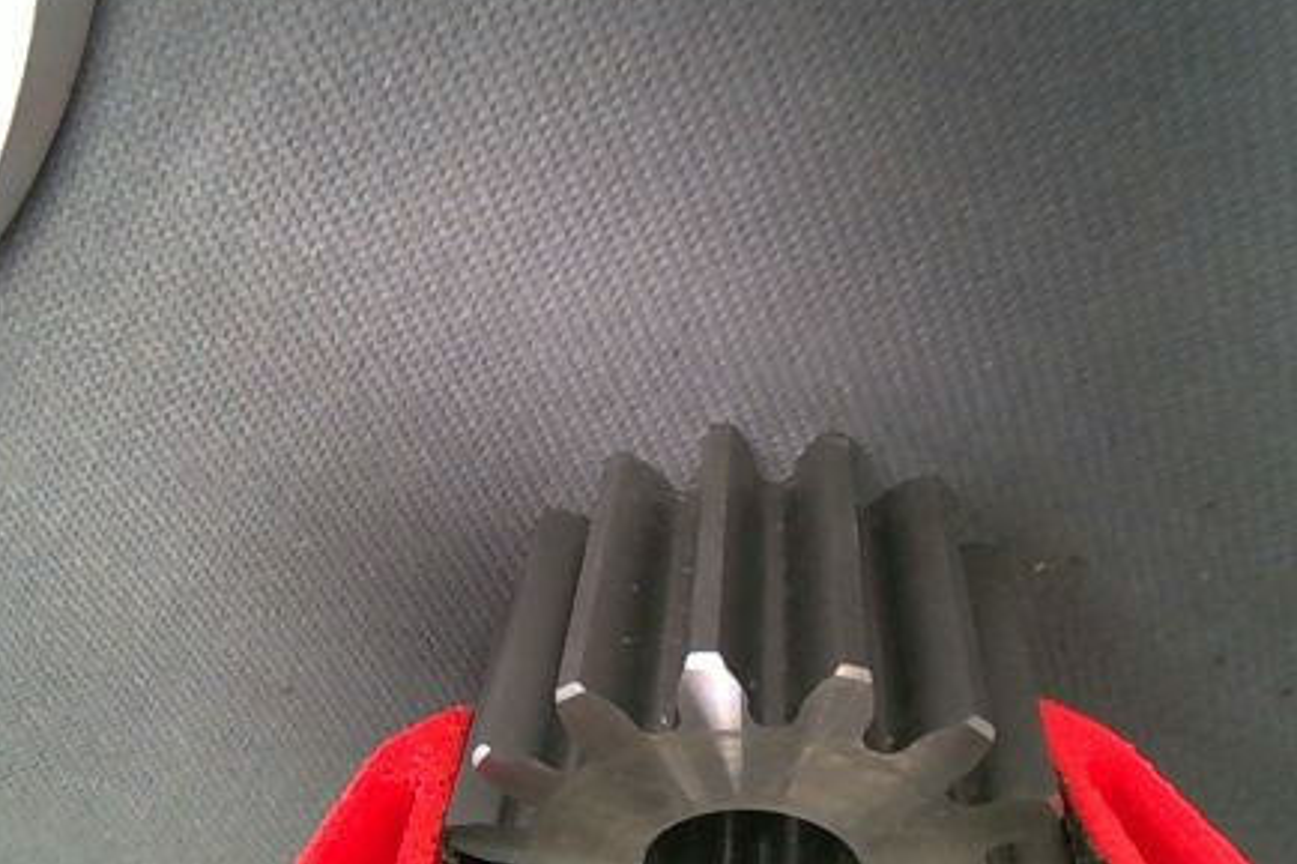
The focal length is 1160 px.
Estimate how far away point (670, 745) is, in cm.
7.4
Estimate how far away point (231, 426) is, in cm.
9.3
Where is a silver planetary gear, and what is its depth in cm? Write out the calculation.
Location: (763, 787)
Edges: (458, 798), (1032, 684)
Apparent size = sqrt((1032 - 458)^2 + (798 - 684)^2) = 585 px
Actual size: about 4.1 cm
Depth = focal length * actual size / apparent size = 1160 * 4.1 / 585 = 8.1 cm
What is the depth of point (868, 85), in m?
0.075
